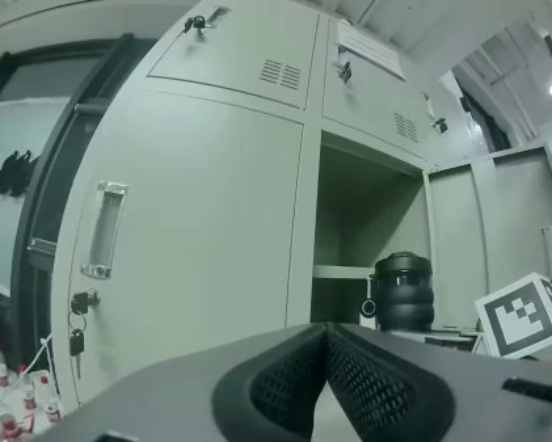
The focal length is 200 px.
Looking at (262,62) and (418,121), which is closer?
(262,62)

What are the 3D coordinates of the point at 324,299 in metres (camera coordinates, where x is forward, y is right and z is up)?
(0.649, 0.162, -0.278)

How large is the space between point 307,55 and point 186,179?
1.157ft

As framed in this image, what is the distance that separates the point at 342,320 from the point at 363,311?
426mm

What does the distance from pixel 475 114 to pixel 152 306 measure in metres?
5.208

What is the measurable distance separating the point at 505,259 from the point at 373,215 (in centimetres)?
37.2

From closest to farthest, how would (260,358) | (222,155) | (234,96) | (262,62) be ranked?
(260,358)
(222,155)
(234,96)
(262,62)

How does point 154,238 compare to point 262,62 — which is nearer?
point 154,238

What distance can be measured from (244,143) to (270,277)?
0.181 metres

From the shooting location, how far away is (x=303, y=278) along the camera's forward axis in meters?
0.243

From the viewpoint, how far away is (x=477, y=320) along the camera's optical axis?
0.205 meters

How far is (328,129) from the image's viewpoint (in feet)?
1.011

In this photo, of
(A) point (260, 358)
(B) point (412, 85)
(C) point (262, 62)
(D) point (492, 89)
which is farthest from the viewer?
(D) point (492, 89)

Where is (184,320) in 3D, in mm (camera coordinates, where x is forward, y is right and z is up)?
(207, -106, -108)

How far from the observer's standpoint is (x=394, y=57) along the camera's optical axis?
449mm

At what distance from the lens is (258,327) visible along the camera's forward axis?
0.719ft

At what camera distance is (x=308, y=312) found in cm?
23.3

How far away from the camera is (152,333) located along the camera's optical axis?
196mm

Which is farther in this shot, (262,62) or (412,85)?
(412,85)

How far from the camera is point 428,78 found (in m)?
0.485

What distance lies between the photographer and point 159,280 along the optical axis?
0.212m

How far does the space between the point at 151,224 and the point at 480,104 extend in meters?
5.731

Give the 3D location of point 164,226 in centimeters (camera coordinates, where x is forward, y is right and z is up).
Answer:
(22.7, -13.0, -0.5)
